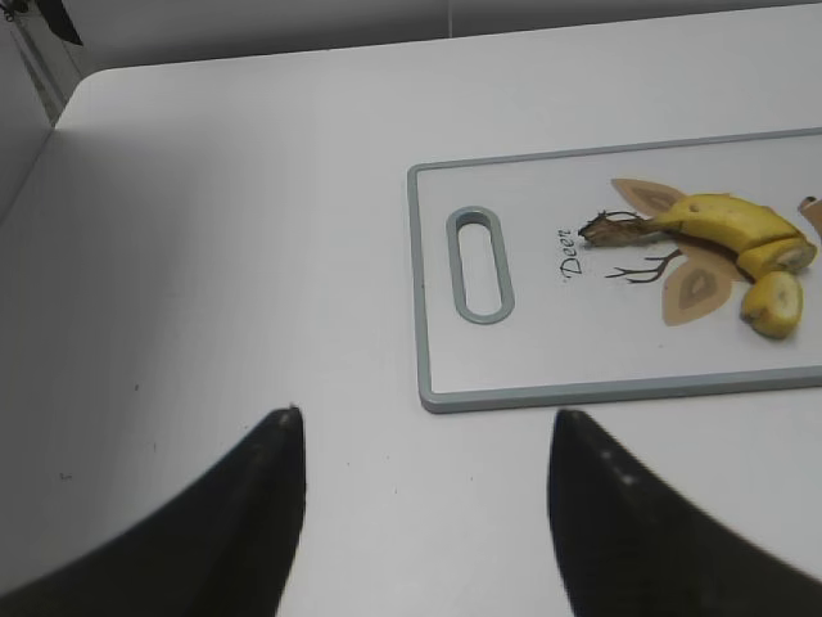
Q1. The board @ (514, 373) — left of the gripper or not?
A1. No.

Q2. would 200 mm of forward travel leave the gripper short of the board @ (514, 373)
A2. Yes.

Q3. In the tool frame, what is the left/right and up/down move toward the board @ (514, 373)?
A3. Right: 58 mm, down: 113 mm.

